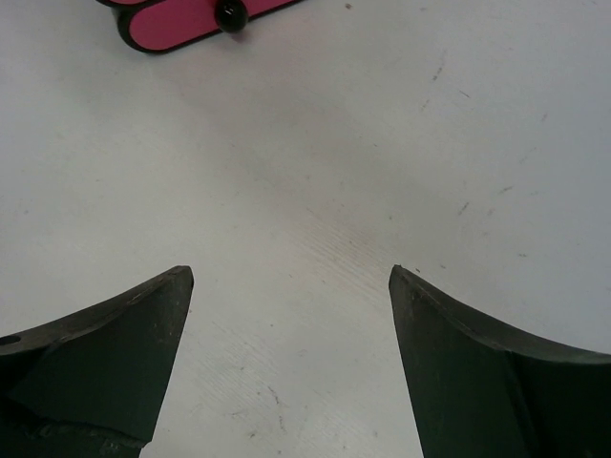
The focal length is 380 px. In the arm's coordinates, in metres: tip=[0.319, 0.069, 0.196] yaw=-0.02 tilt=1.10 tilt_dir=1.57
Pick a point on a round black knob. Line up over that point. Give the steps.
Round black knob: at (232, 24)
Going straight down, the gripper lands at: (305, 297)
Error right in the picture ≈ -0.067 m
Error up in the picture ≈ 0.237 m
Picture right, in the arm's axes = (cos(yaw), sin(yaw)) = (cos(-0.02), sin(-0.02)) = (1.000, -0.020)
Picture up, in the arm's axes = (-sin(yaw), cos(yaw)) = (0.020, 1.000)
Move = error right × picture right + error up × picture up = -0.067 × (1.000, -0.020) + 0.237 × (0.020, 1.000) = (-0.062, 0.238) m
New position = tip + move = (0.319, 0.069) + (-0.062, 0.238) = (0.257, 0.307) m
Distance to move = √((-0.062)² + 0.238²) = 0.246 m
Lined up before moving (within 0.02 m)? 0.246 ≥ 0.02, so no
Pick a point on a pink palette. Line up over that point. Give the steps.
Pink palette: at (154, 26)
Going straight down, the gripper lands at: (305, 297)
Error right in the picture ≈ -0.136 m
Error up in the picture ≈ 0.232 m
Picture right, in the arm's axes = (cos(yaw), sin(yaw)) = (cos(-0.02), sin(-0.02)) = (1.000, -0.020)
Picture up, in the arm's axes = (-sin(yaw), cos(yaw)) = (0.020, 1.000)
Move = error right × picture right + error up × picture up = -0.136 × (1.000, -0.020) + 0.232 × (0.020, 1.000) = (-0.131, 0.235) m
New position = tip + move = (0.319, 0.069) + (-0.131, 0.235) = (0.188, 0.304) m
Distance to move = √((-0.131)² + 0.235²) = 0.269 m
Lined up before moving (within 0.02 m)? 0.269 ≥ 0.02, so no
